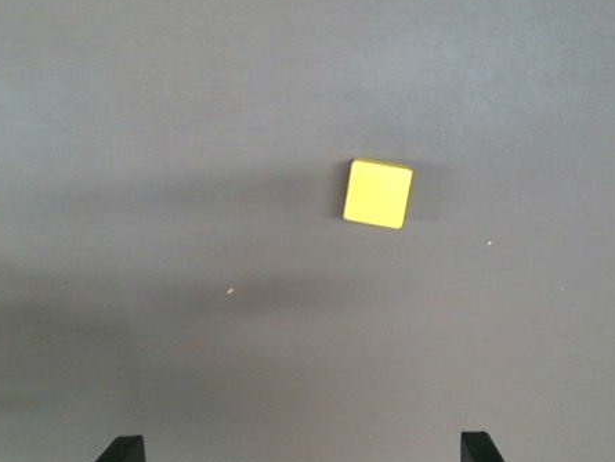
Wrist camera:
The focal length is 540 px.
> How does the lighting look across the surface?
The lighting is soft and uneven, with blurry shadows and a brighter patch toward the upper right.
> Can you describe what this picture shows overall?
A single yellow block with slightly rounded corners sits on a plain grey surface, with a few tiny pale specks scattered nearby. Two dark gripper tips poke in at the bottom edge of the view.
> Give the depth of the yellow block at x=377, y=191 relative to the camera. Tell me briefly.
Estimated at 442 mm.
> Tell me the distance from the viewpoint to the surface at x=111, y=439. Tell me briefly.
I'd say 564 mm.
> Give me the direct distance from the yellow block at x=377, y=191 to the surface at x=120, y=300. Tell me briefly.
Approximately 276 mm.
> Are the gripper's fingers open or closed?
They are open, with a wide gap between the two dark tips.
